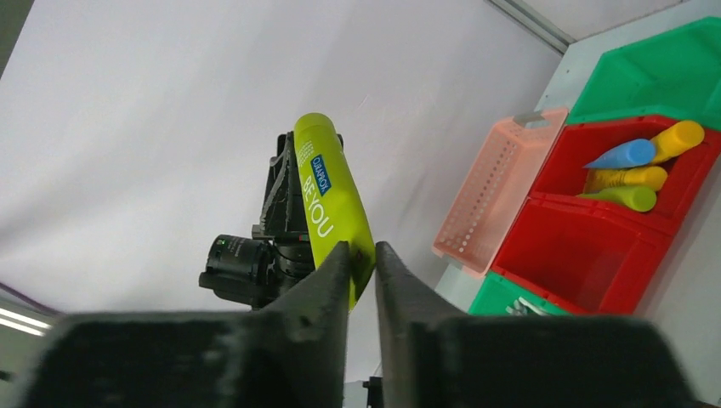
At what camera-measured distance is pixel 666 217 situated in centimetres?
38.2

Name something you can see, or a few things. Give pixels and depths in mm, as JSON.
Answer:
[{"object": "red bin", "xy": [578, 246], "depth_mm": 511}]

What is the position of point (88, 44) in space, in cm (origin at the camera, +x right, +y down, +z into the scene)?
(-49.1, -28.7, 64.6)

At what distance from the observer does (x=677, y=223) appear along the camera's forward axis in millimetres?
378

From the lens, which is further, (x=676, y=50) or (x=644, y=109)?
(x=676, y=50)

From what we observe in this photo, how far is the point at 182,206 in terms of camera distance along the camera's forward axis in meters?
0.728

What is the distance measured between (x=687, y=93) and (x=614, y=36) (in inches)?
10.12

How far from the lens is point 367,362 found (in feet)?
2.884

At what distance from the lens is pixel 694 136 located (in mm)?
365

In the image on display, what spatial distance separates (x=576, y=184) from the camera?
539 mm

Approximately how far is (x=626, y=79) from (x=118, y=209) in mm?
902

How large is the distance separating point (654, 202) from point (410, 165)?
478 mm

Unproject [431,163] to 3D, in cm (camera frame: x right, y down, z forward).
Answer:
(15.2, -9.3, 81.8)

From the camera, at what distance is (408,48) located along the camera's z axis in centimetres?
76.1

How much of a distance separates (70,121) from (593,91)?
34.76 inches

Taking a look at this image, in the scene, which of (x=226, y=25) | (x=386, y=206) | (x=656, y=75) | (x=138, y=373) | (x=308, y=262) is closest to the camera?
(x=138, y=373)

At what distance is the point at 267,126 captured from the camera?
73.2 cm

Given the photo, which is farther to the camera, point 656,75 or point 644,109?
point 656,75
